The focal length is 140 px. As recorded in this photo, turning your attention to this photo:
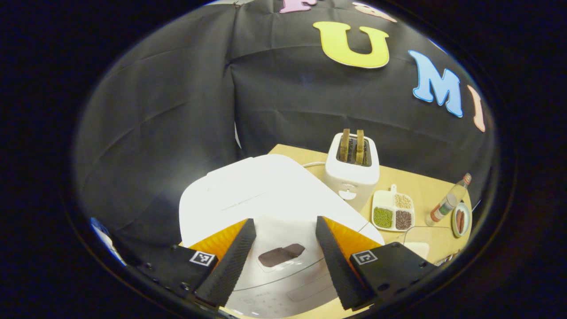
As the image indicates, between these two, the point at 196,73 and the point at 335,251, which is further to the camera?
the point at 196,73

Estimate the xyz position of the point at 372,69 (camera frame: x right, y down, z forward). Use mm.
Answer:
(314, -373, 321)

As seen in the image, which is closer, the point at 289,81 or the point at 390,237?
the point at 390,237

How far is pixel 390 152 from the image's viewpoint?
1.571 feet

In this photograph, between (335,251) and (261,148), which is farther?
(261,148)

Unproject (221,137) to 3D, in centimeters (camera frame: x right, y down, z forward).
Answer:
(-26.8, -12.0, 55.9)

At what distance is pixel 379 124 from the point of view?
441 mm

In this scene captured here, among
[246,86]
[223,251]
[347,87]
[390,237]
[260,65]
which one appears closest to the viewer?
[223,251]

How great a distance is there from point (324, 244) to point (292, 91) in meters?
0.570

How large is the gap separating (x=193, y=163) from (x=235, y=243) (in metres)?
0.513

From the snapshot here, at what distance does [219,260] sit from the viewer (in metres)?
0.068

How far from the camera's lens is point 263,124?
2.131 ft

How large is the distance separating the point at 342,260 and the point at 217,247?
94mm

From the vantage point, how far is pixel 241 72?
494 millimetres

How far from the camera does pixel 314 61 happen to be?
39.2 centimetres

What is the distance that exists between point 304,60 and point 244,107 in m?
0.378

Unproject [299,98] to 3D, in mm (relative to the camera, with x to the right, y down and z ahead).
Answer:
(63, -291, 512)

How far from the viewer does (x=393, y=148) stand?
1.519 feet

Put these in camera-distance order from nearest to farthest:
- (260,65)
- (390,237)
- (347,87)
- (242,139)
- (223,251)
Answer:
1. (223,251)
2. (390,237)
3. (347,87)
4. (260,65)
5. (242,139)

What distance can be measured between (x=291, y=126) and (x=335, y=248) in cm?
58.1

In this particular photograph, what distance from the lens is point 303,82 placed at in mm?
463

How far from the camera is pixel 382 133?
1.499ft

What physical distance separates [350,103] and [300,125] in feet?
0.775
